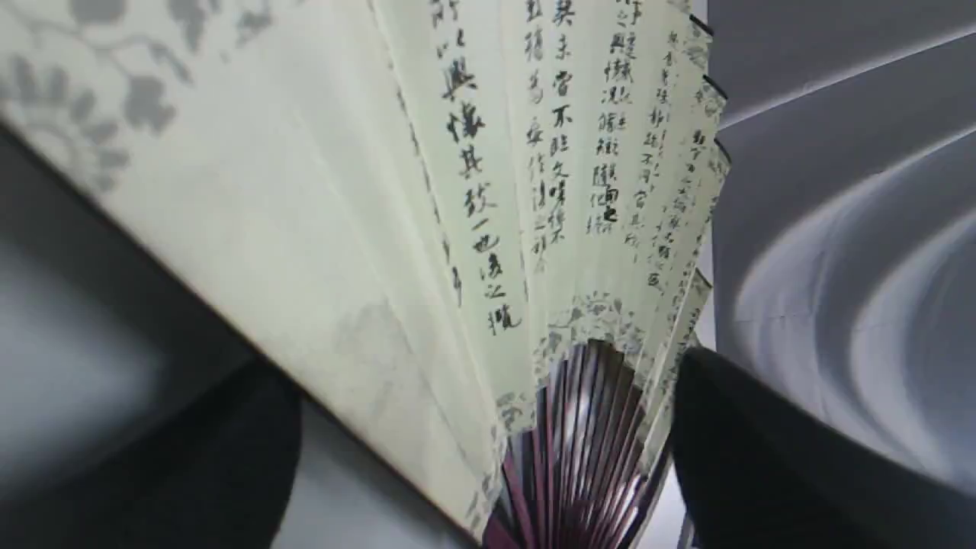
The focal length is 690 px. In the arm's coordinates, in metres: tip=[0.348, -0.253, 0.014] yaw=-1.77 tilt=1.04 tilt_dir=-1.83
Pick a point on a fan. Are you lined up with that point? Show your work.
Fan: at (415, 174)
Spot straight below the gripper: (329, 345)
Offset right in the image ≈ 0.031 m
Offset up in the image ≈ 0.027 m
Image right, in the arm's axes = (cos(yaw), sin(yaw)) = (cos(-1.77), sin(-1.77)) = (-0.198, -0.980)
Image up, in the arm's axes = (-sin(yaw), cos(yaw)) = (0.980, -0.198)
Move = offset right × image right + offset up × image up = 0.031 × (-0.198, -0.980) + 0.027 × (0.980, -0.198) = (0.020, -0.036) m
New position = tip + move = (0.348, -0.253) + (0.020, -0.036) = (0.368, -0.289) m
Distance to move = √(0.020² + (-0.036)²) = 0.041 m
Lined up (within 0.02 m)? 0.041 ≥ 0.02, so no
